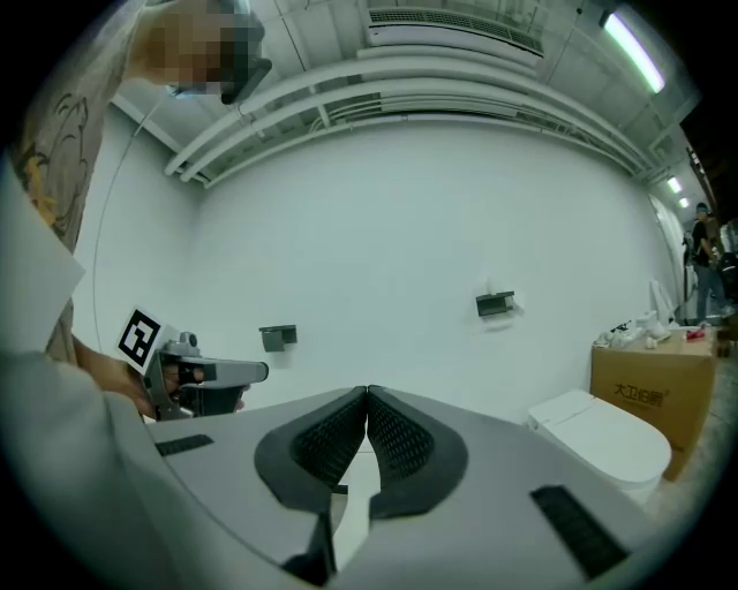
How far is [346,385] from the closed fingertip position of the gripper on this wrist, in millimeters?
846

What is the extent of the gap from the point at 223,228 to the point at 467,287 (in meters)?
1.819

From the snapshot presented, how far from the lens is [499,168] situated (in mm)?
889

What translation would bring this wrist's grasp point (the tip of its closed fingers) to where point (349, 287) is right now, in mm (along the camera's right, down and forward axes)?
(-93, -97, 802)

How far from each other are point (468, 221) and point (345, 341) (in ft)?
3.139

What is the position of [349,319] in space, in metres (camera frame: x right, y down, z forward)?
(-0.098, 0.124, 0.884)

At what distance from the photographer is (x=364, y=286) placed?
0.898m

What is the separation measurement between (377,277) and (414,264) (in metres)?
0.204

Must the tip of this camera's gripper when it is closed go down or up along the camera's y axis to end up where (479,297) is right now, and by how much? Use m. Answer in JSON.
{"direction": "up", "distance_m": 0.043}

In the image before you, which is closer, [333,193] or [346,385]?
[346,385]

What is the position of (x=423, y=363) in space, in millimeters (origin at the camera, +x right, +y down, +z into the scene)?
(270, 334, 803)

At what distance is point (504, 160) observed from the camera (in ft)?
2.925

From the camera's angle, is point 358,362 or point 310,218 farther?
point 310,218

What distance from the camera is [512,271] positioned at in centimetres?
79.6

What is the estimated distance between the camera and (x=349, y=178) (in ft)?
3.343

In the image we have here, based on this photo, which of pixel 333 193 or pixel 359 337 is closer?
pixel 359 337

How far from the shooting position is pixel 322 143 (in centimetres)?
112.1

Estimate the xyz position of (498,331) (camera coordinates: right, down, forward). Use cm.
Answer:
(67.1, 18.4, 76.7)

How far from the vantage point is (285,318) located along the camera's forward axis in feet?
3.071

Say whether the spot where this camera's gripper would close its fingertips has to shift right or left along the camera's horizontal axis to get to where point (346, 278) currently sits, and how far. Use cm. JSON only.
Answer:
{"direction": "left", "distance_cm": 11.3}

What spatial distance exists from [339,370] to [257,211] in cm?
125.1

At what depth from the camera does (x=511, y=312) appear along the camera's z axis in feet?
2.523

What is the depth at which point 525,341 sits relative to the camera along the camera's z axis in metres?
0.733

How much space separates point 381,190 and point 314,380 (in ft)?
3.854

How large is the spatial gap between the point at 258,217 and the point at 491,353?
5.611ft
